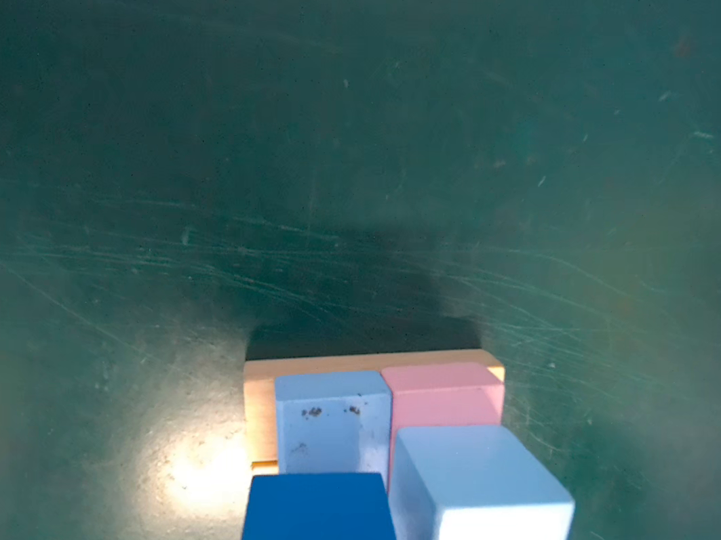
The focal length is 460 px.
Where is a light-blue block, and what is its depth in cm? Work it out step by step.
Pixel: (332, 407)
Edge pixels: (277, 427), (390, 427)
Size in pixels = 390 - 277 = 113 px
Real size ≈ 2.9 cm
Distance = focal length · real size / size in pixels = 460 · 2.9 / 113 = 11.8 cm
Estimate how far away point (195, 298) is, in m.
0.130
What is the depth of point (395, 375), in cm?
12.4
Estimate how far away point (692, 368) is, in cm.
15.6
